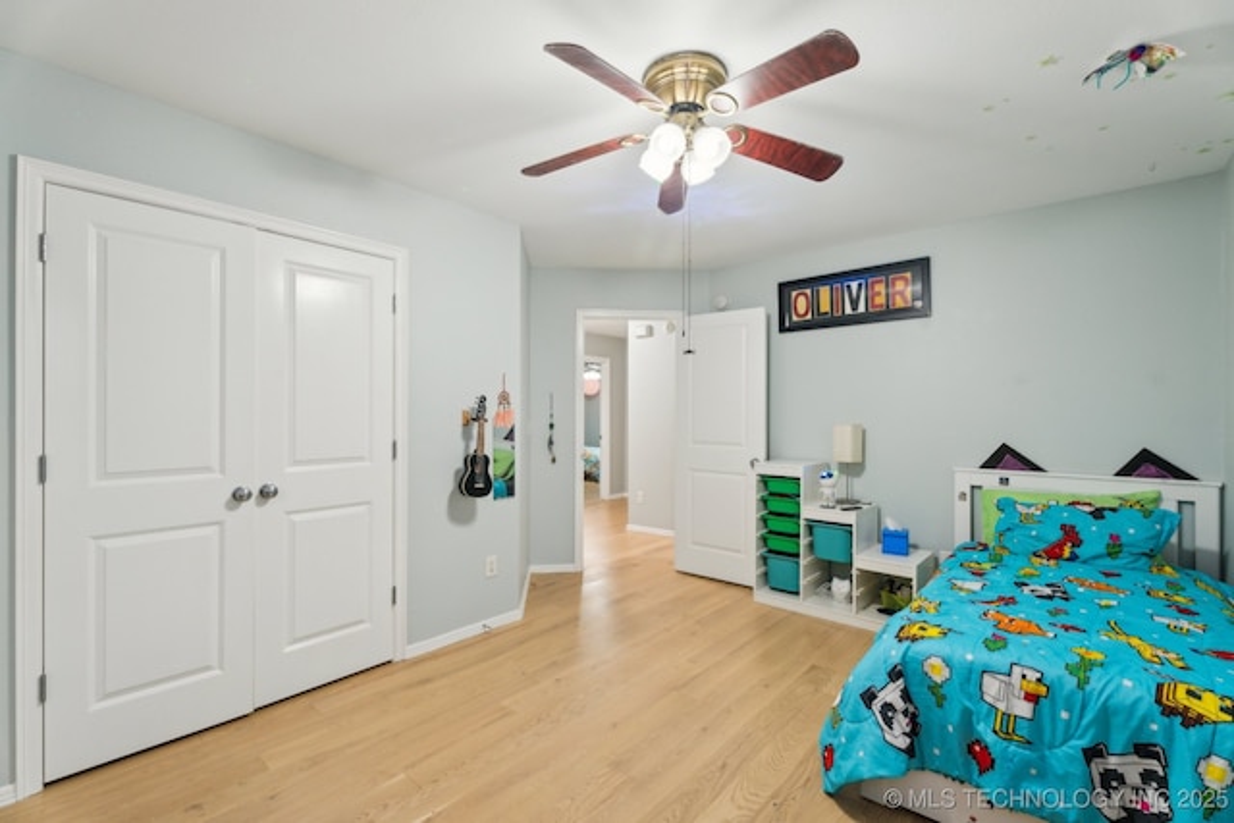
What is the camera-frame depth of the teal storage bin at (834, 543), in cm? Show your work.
Edges: (831, 523), (831, 562)
Actual size parallel to the image plane ≈ 25.2 cm
Size in the image = 562 - 523 = 39 px
Focal length ≈ 540 px
Depth = focal length · actual size / size in the image = 540 · 25.2 / 39 = 348.9 cm
